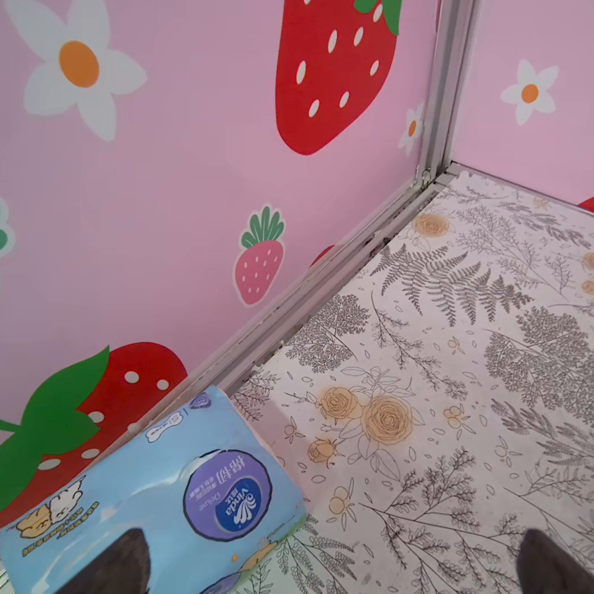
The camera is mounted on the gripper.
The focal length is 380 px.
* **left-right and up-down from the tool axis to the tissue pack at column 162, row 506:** Left: 88 millimetres and down: 75 millimetres.
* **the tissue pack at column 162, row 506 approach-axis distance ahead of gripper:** 78 millimetres.
